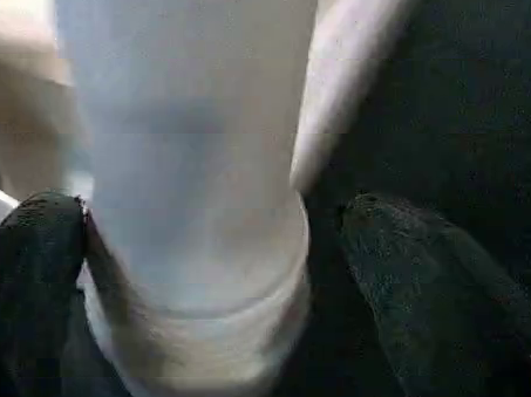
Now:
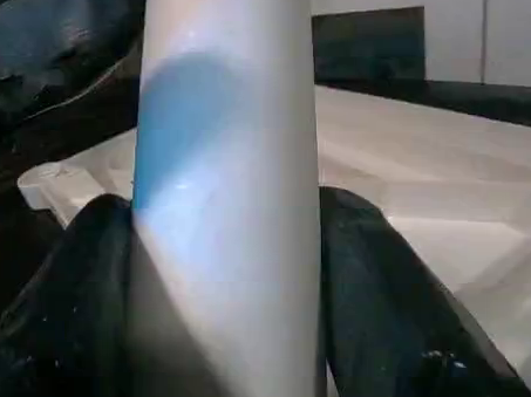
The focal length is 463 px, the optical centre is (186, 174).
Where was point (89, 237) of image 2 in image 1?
on the gripper
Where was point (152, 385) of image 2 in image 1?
moved
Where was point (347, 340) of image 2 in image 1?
on the gripper
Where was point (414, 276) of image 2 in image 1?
on the gripper
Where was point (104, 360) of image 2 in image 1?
on the gripper
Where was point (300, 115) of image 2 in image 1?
moved
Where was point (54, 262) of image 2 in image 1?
on the gripper
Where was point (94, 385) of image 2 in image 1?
on the gripper
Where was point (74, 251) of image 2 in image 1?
on the gripper
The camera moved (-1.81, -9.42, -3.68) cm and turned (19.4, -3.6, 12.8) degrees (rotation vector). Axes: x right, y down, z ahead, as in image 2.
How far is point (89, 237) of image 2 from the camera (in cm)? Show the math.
In image 1: it moves with the camera, so can't triangulate
Estimated depth ≈ 8.3 cm
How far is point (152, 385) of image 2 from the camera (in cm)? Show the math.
In image 1: it moved, so can't triangulate
Estimated depth ≈ 8.4 cm
